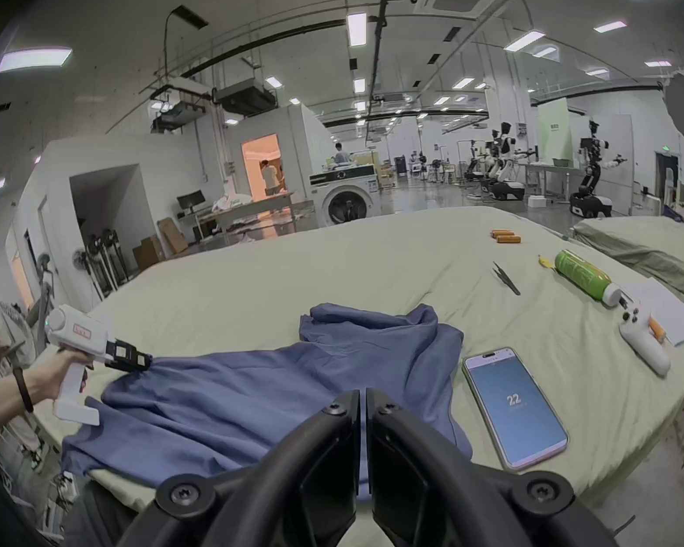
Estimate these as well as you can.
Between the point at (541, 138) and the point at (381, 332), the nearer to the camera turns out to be the point at (381, 332).
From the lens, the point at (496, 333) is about 302 millimetres away.
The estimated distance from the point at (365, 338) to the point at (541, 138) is 6184 millimetres.
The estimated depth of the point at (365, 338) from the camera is 340 millimetres.
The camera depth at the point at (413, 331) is 306 millimetres.
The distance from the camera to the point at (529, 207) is 3308 millimetres.
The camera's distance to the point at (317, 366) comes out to 313 millimetres.
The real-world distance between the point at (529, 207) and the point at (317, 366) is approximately 4545 millimetres.
